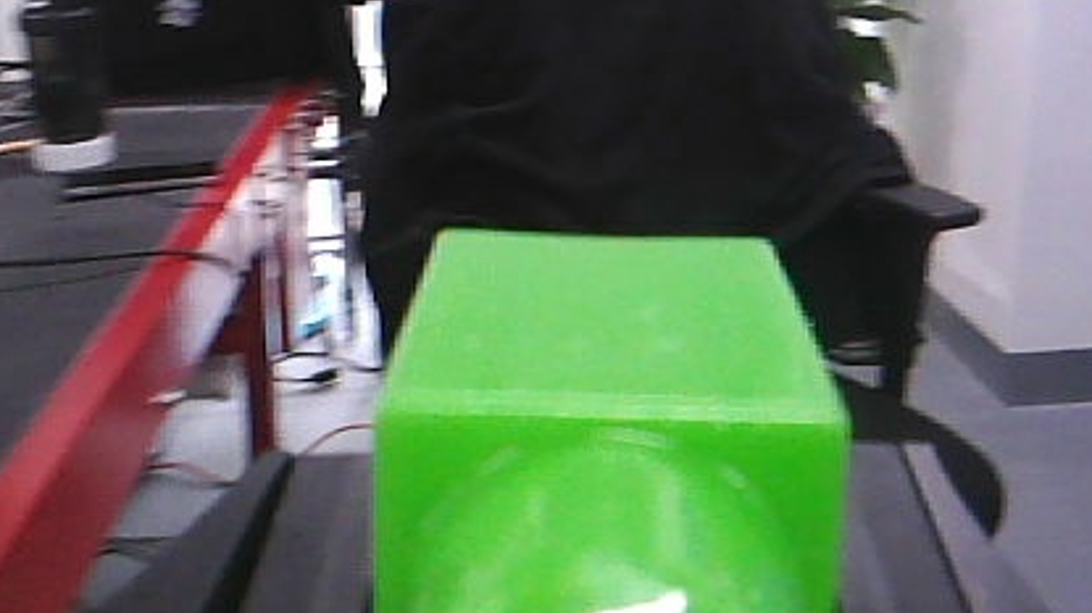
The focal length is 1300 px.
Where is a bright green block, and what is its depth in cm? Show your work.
Position in the image: (609, 351)
Endpoints: (373, 540), (842, 543)
Span in the image = sqrt((842 - 373)^2 + (543 - 540)^2) = 469 px
Real span ≈ 3.1 cm
Depth = focal length * real span / span in the image = 1300 * 3.1 / 469 = 8.6 cm
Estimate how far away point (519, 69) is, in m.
1.574
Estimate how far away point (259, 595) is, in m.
0.093
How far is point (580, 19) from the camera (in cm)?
156.3
